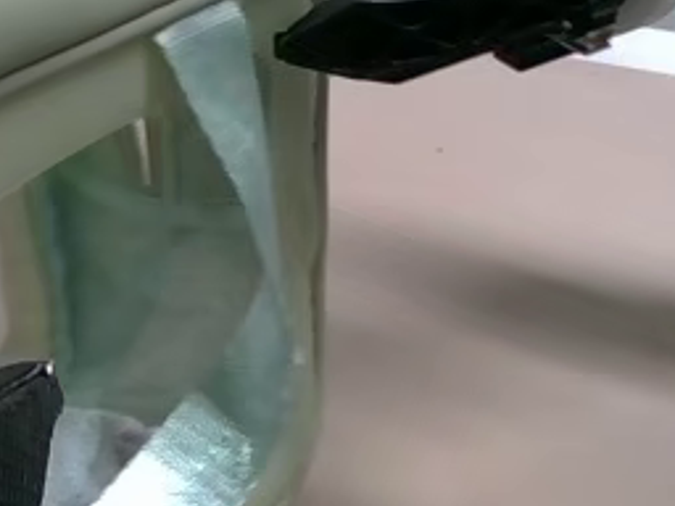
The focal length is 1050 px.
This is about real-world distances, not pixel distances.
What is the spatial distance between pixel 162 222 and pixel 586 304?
202 mm

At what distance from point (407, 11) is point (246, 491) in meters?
0.112

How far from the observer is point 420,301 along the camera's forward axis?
0.388 meters

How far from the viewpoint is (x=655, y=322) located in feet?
1.274

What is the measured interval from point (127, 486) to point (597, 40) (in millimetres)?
157

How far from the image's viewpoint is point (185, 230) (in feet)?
0.802

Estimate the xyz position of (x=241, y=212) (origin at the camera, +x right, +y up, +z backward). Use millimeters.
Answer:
(-21, 9, -227)

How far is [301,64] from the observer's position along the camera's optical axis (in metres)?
0.230

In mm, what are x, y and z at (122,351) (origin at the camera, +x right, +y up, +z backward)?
(-59, -27, -286)

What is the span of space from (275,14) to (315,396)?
0.355 ft

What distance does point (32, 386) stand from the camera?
9.6cm

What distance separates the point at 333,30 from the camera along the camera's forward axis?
8.81 inches

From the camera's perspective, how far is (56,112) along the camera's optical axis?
179 millimetres

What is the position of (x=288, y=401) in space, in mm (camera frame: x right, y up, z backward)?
(-11, -35, -246)

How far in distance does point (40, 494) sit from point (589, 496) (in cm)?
23.7

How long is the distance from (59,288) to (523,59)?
0.137 meters

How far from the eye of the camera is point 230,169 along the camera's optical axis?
21.6 centimetres

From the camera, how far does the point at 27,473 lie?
0.301ft
